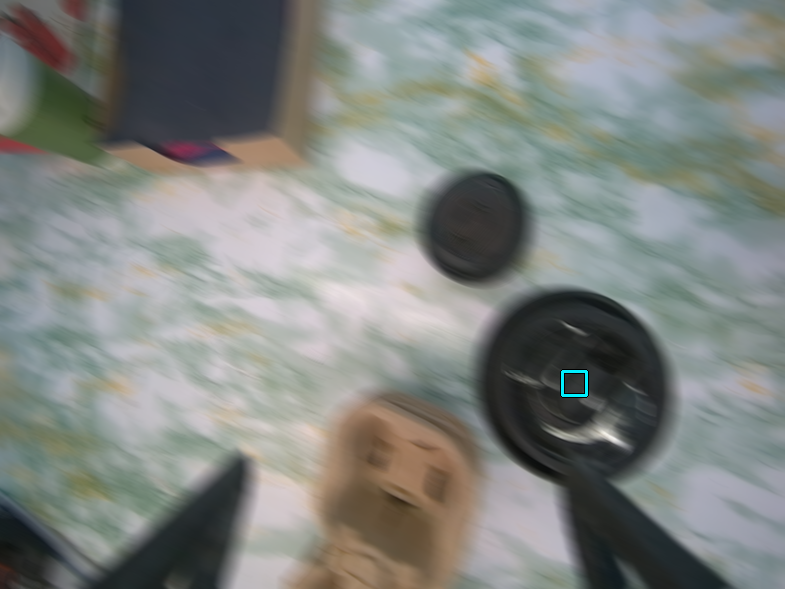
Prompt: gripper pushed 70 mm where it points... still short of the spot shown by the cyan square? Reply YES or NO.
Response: NO.

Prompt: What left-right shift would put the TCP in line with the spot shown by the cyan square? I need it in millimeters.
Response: 80 mm right, approximately.

